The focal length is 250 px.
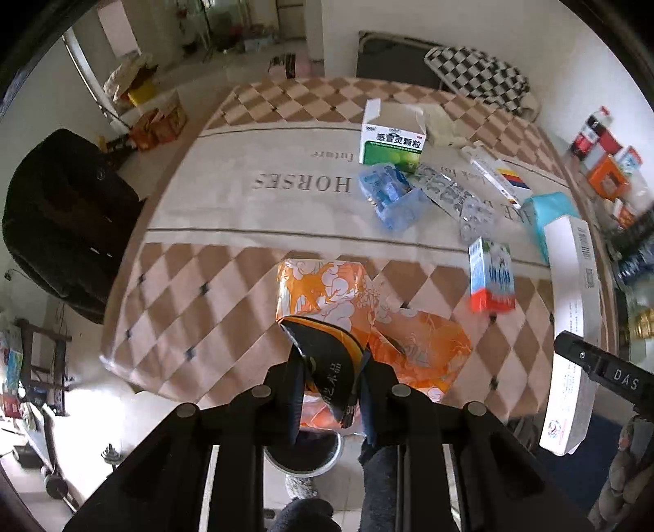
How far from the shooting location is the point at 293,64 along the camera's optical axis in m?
0.962

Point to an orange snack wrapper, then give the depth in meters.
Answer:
(327,295), 0.104 meters

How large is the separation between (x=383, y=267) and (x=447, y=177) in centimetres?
19.7

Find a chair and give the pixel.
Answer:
(61, 221)

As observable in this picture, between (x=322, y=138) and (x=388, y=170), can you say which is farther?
(x=322, y=138)

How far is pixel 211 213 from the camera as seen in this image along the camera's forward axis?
1.051ft

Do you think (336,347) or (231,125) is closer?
(336,347)

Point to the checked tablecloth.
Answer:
(196, 287)

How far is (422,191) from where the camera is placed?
29.9cm

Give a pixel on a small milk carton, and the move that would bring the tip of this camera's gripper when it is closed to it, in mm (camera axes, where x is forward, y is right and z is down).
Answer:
(491, 274), offset (115, 188, -38)

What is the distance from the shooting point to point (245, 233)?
12.06 inches

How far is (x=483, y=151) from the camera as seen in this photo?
0.368 metres

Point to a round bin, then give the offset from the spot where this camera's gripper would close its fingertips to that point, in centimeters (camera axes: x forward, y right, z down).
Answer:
[303, 454], offset (50.8, -8.2, 51.9)

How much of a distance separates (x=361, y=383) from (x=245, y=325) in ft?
0.662

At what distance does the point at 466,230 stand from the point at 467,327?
5.32 inches

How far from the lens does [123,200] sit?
68.2 centimetres

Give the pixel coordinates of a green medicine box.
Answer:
(390,139)

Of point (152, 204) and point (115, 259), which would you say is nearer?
point (152, 204)

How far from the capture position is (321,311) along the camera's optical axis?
0.331 ft

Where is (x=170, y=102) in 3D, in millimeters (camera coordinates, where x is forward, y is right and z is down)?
(1282, -1232, -1359)

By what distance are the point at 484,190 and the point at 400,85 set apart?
0.360 metres

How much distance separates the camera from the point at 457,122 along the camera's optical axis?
0.400 m

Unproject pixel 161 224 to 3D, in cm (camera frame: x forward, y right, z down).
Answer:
(31.8, -26.1, -8.4)
